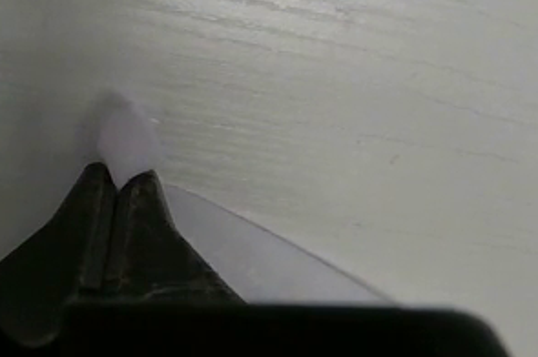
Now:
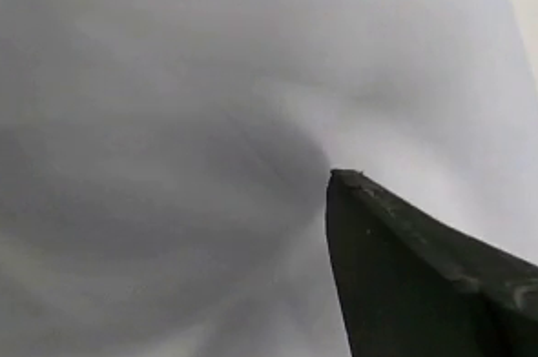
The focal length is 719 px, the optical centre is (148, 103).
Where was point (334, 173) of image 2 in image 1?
on the gripper
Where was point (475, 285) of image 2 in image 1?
on the gripper
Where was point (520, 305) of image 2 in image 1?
on the gripper
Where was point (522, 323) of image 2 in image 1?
on the gripper
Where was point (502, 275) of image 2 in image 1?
on the gripper
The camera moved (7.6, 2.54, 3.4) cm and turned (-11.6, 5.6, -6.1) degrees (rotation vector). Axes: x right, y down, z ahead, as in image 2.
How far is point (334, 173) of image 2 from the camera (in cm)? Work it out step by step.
In image 1: it moves with the camera, so can't triangulate
Depth by eye ≈ 14.4 cm
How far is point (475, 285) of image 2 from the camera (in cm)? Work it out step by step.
In image 1: it moves with the camera, so can't triangulate
Depth by eye ≈ 8.5 cm
